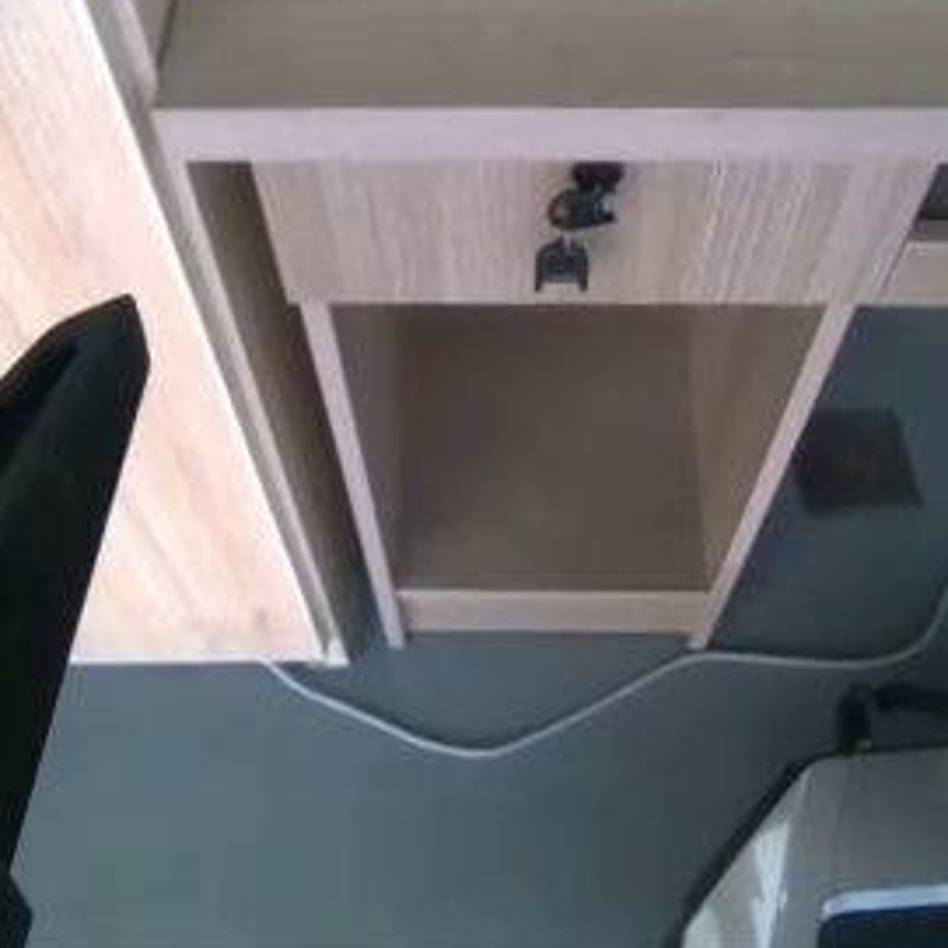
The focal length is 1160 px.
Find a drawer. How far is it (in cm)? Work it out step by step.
Pixel: (390, 232)
Opposite edges: (271, 232), (904, 232)
Apparent size = 904 − 271 = 633 px
True size ≈ 28.5 cm
Depth = focal length × true size / apparent size = 1160 × 28.5 / 633 = 52.2 cm
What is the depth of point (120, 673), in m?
1.04
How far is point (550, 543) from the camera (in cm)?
96.7
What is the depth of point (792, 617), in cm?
105.8
